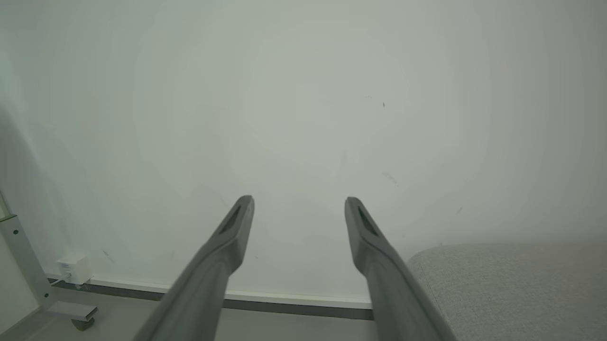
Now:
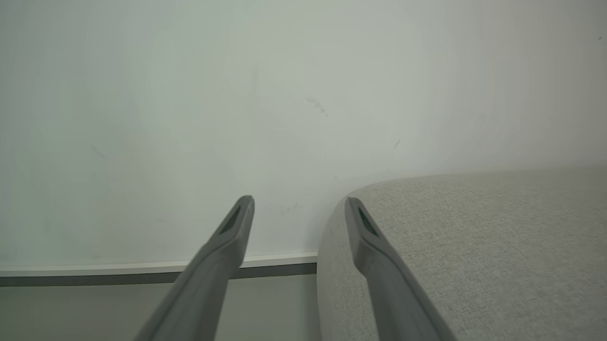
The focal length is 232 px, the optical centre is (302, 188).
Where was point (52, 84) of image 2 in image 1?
[206, 159]
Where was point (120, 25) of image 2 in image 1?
[257, 126]
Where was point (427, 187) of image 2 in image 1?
[487, 255]
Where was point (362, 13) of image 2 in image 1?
[429, 116]
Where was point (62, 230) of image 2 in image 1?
[185, 259]
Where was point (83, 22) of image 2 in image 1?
[234, 123]
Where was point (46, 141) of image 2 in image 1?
[192, 195]
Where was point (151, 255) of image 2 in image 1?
[245, 285]
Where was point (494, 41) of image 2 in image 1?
[546, 130]
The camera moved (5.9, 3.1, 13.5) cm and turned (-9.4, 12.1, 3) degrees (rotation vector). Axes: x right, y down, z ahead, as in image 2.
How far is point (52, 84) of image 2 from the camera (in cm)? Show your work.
Same point in image 1: (206, 159)
Lens distortion: too large to triangulate
Depth ≈ 36.6 cm
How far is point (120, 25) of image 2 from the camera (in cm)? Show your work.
Same point in image 1: (257, 126)
Lens distortion: too large to triangulate
Depth ≈ 33.8 cm
